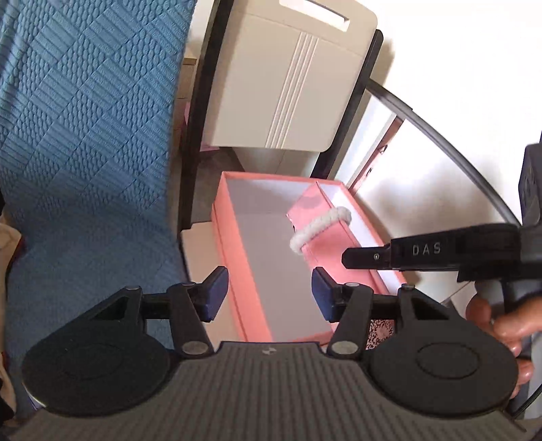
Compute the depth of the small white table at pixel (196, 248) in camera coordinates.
Roughly 46.8 cm from the viewpoint.
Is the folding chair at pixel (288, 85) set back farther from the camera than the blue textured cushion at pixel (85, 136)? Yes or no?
Yes
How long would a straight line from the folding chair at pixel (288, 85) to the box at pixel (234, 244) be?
roughly 28.9 cm
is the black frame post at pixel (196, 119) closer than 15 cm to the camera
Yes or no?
No
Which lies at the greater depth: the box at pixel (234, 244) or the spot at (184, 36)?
The box at pixel (234, 244) is further away.
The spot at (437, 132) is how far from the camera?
Looks like 41.2 cm.
